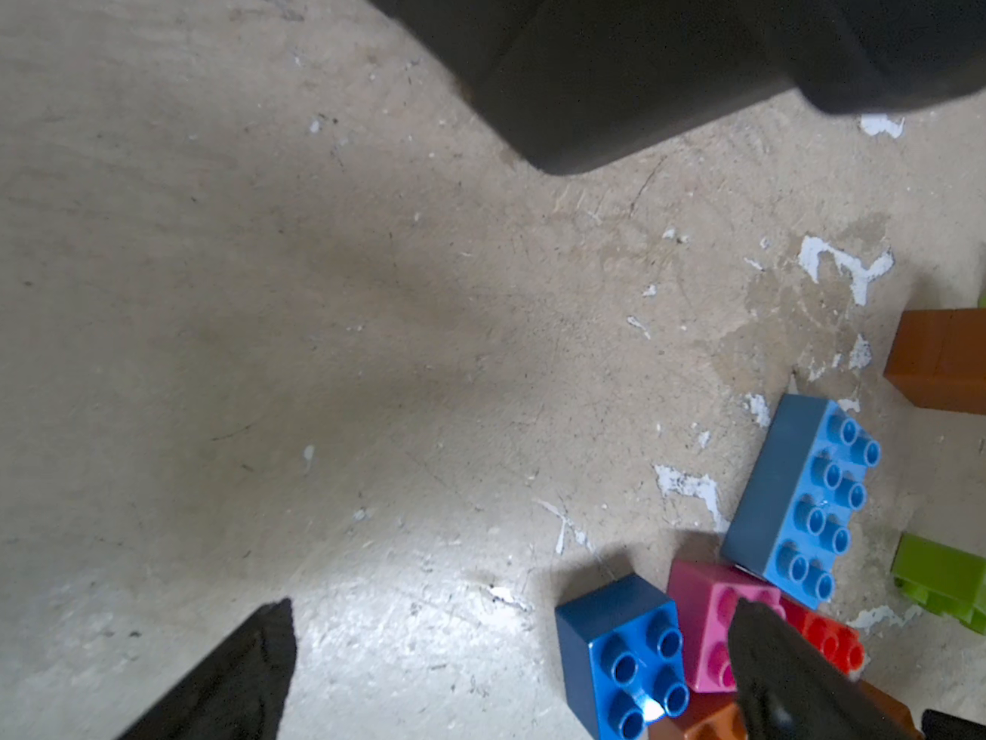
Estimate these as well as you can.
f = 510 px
- Do you need to move left to be aligned with the blue brick near [622, 658]?
A) No B) Yes
- A) No
- If the hand keeps moving straight where it points, how far until the fingertips are level with the blue brick near [622, 658]?
A) 53 millimetres B) 28 millimetres
- B) 28 millimetres
- Wrist camera view: which way, up or down, to aim the gripper at the blue brick near [622, 658]?
A) down B) up
- A) down
